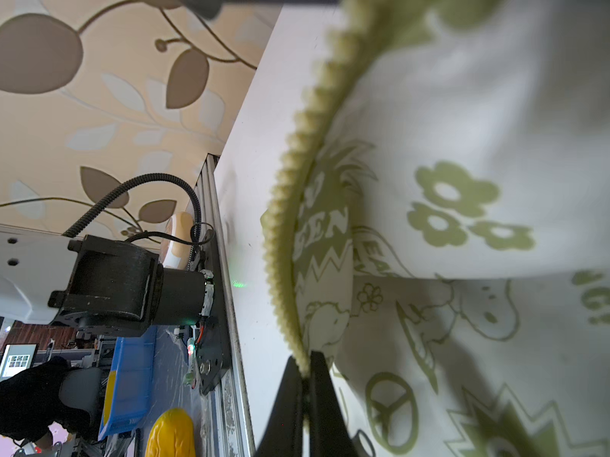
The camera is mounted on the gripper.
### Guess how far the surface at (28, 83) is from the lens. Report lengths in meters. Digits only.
0.381

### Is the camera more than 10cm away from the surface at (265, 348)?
Yes.

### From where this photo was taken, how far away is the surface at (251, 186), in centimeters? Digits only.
32.4

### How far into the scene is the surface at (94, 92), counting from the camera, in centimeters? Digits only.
41.3

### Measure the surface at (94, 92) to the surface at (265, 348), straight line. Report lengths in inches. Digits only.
18.7

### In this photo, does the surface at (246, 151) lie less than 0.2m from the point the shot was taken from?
No.

